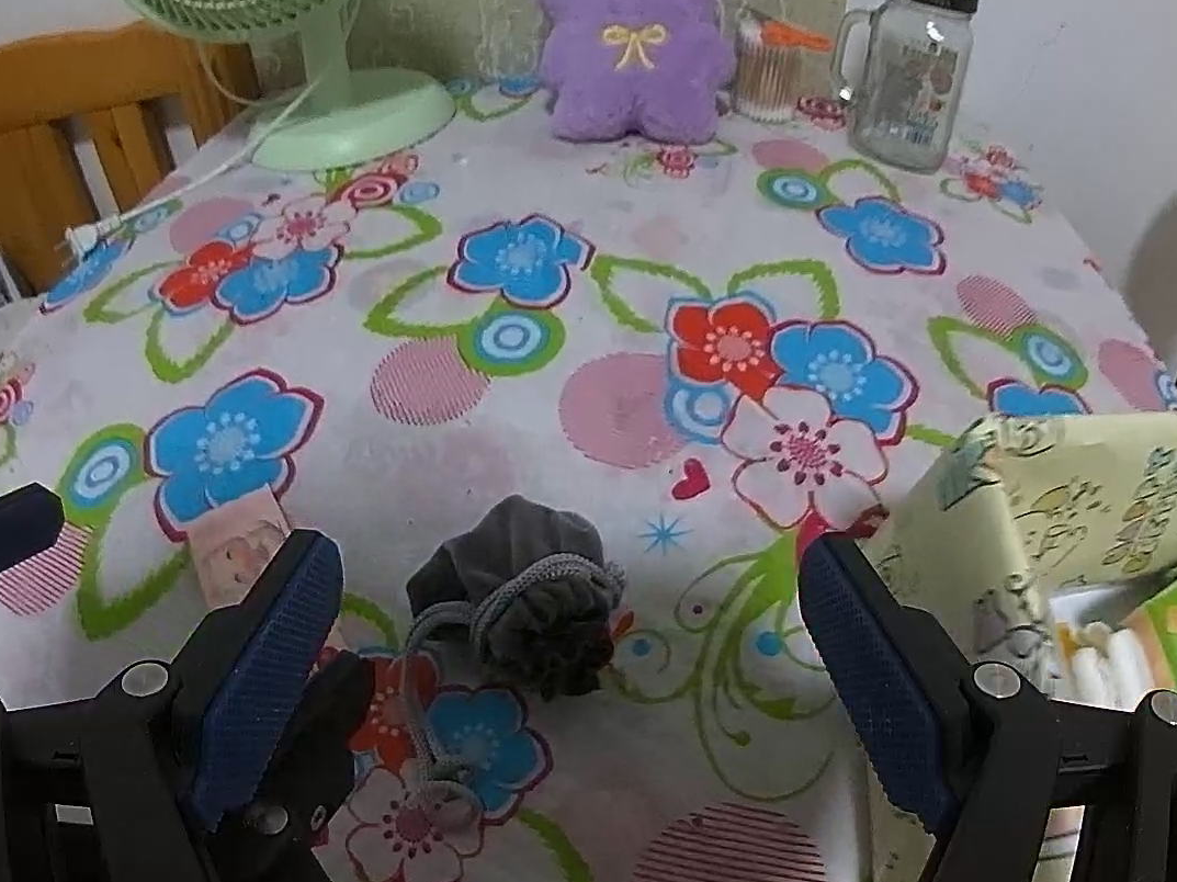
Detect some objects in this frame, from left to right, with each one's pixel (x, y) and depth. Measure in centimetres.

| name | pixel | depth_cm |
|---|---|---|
| pink card packet | [231, 545] | 21.7 |
| gray drawstring pouch | [534, 591] | 17.8 |

